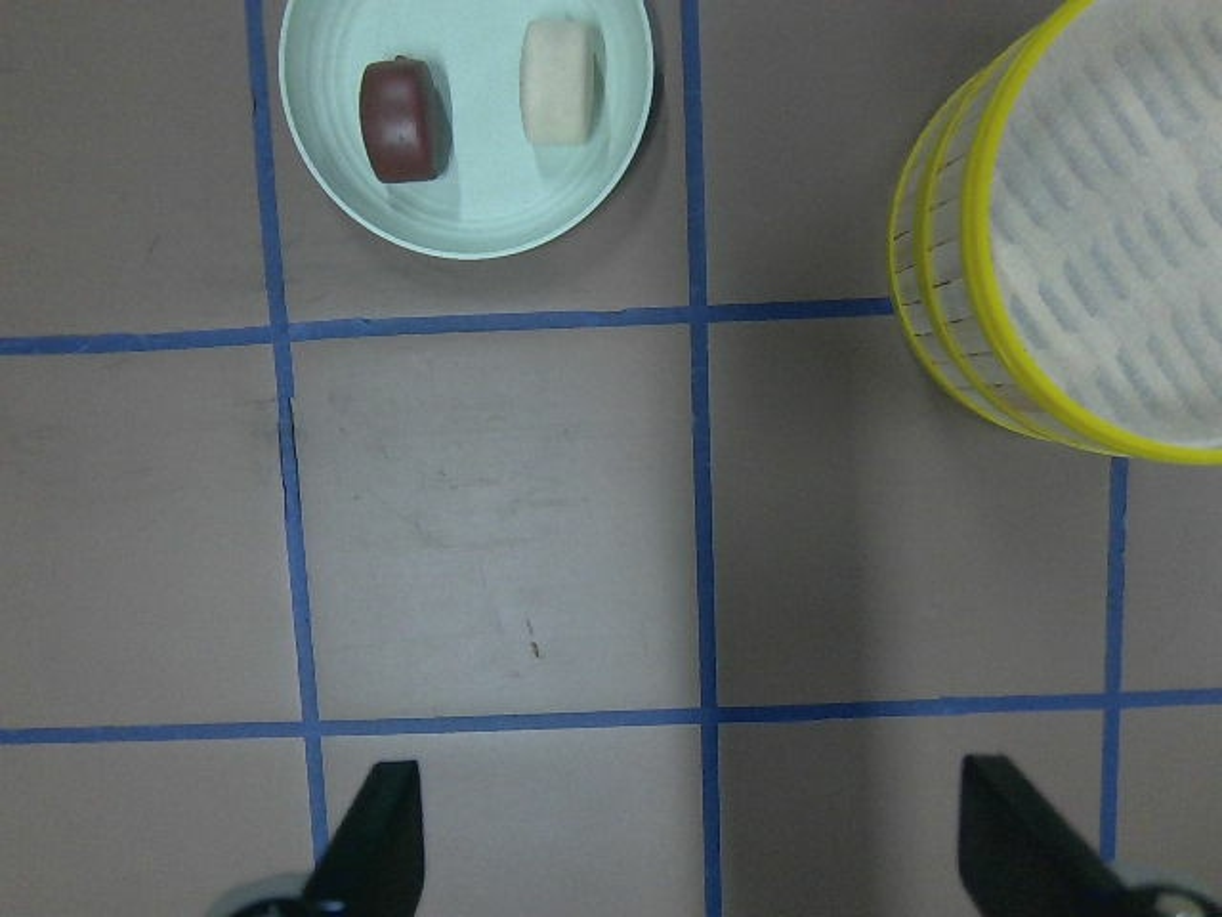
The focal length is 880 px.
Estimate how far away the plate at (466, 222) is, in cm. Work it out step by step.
Actual size ≈ 18.9 cm
Edge pixels: (291, 129), (644, 129)
Apparent size = 644 - 291 = 353 px
Depth = focal length * actual size / apparent size = 880 * 18.9 / 353 = 47.1 cm
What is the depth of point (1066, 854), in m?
0.114
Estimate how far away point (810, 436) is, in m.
0.510
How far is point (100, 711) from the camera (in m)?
0.535
